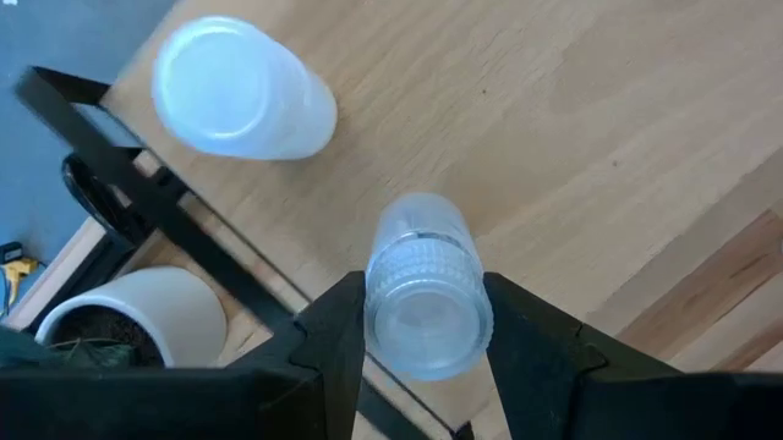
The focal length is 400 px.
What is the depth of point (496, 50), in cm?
14.0
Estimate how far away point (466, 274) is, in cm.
9.6
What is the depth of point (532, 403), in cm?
7.4
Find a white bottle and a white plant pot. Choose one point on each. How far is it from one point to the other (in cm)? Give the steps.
White bottle: pixel (422, 293), depth ≈ 9.2 cm
White plant pot: pixel (136, 319), depth ≈ 24.7 cm
Gap in the image plane ≈ 17.5 cm
Depth gap = 24.7 − 9.2 = 15.5 cm
Total distance = √(gap in the image plane² + depth gap²) = √(17.5² + 15.5²) = 23.4 cm
